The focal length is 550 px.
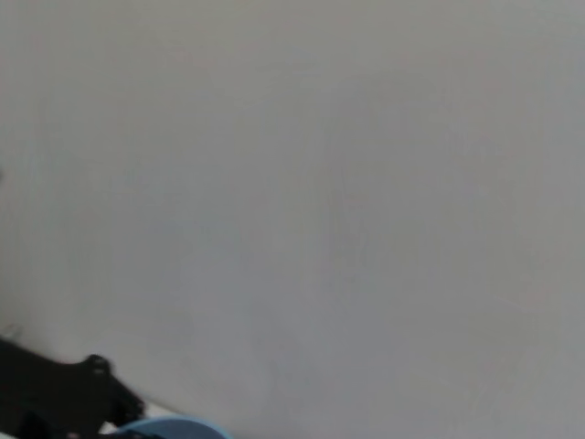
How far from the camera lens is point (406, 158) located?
0.354 metres

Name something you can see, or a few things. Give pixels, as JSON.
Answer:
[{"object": "bowl", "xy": [174, 424]}]

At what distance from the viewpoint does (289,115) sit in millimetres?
398

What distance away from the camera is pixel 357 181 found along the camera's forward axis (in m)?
0.380

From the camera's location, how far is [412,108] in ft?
1.118

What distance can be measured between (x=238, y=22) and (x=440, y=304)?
0.242 metres

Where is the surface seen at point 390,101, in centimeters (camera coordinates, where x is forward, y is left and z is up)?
(34.7, -5.8, 7.5)

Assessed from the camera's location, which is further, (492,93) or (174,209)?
(174,209)

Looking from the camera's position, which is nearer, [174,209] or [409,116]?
[409,116]

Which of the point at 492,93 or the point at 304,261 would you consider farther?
the point at 304,261

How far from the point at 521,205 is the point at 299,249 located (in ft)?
0.574

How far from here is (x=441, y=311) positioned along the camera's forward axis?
1.224ft

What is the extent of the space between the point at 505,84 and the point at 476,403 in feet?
0.698

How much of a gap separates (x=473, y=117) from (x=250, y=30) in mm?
170

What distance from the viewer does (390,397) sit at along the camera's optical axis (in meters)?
0.421

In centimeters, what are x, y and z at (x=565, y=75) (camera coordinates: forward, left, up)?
(28.8, -13.8, 7.5)

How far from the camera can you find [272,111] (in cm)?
40.6

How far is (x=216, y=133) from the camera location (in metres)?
0.449
